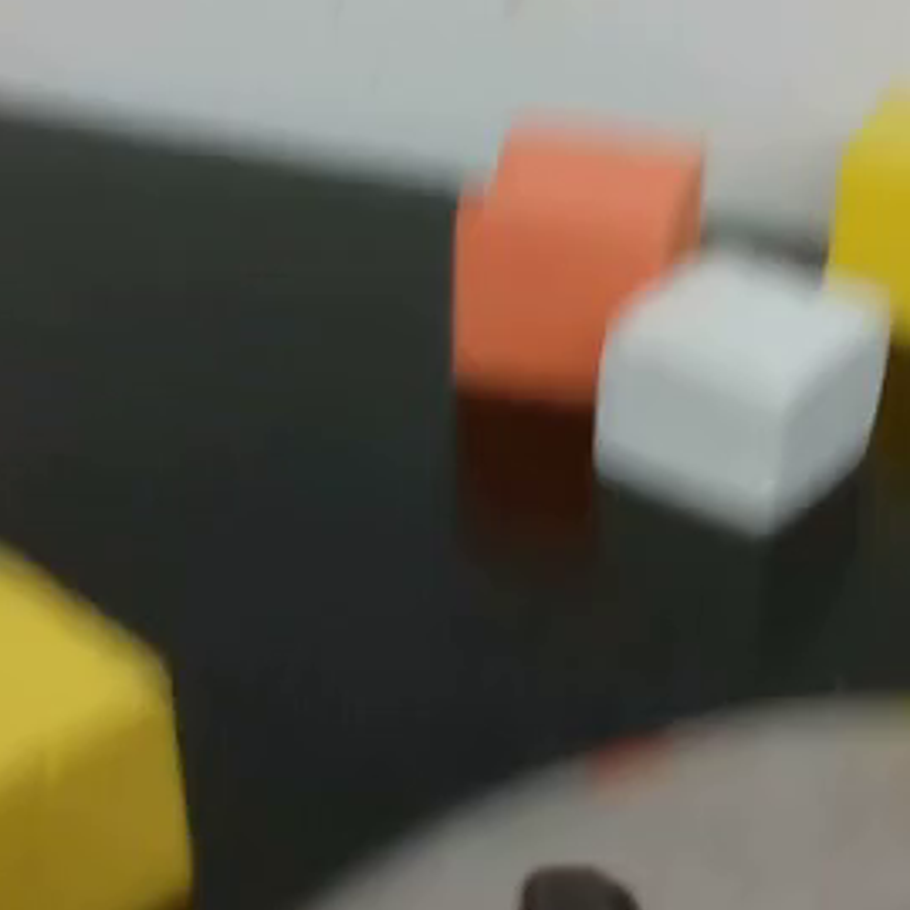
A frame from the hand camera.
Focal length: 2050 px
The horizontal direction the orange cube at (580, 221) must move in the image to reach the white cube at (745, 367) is right.
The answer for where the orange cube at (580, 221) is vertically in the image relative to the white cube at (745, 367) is up.
